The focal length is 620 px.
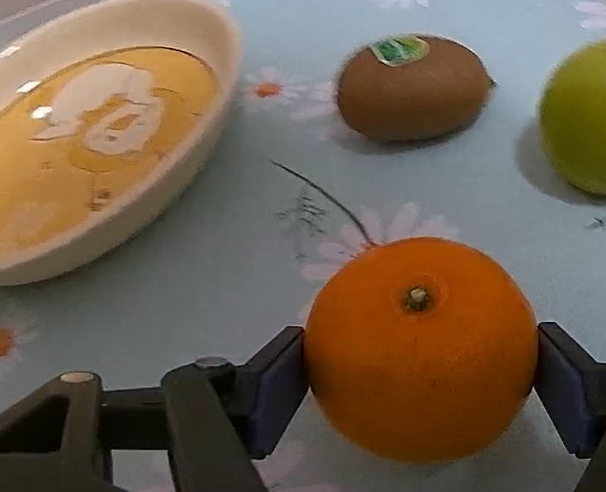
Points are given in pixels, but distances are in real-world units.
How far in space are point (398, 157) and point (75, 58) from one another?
21.9cm

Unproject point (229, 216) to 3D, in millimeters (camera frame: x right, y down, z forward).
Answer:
(-30, -12, 251)

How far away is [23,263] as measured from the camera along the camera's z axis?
211 mm

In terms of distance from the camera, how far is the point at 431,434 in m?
0.124

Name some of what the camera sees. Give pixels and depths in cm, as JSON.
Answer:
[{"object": "light blue daisy cloth", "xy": [233, 255], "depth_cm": 23.8}, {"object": "kiwi", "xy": [412, 96], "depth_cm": 23.0}]

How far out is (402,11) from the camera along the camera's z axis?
320 millimetres

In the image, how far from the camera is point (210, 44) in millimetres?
303

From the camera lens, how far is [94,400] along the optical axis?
95mm

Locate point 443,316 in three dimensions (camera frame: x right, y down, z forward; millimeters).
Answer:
(29, 15, 126)

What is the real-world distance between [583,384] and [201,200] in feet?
0.627

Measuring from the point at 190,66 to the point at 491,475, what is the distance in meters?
0.248

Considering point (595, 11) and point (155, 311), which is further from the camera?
point (595, 11)

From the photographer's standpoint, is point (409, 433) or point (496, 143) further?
point (496, 143)

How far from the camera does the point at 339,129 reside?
0.269m

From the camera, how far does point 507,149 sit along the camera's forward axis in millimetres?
238

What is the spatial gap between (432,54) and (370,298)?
0.136 m

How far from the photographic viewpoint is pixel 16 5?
116.4 centimetres

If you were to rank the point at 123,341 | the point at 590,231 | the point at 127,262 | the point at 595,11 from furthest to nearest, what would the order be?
the point at 595,11 > the point at 127,262 > the point at 123,341 > the point at 590,231
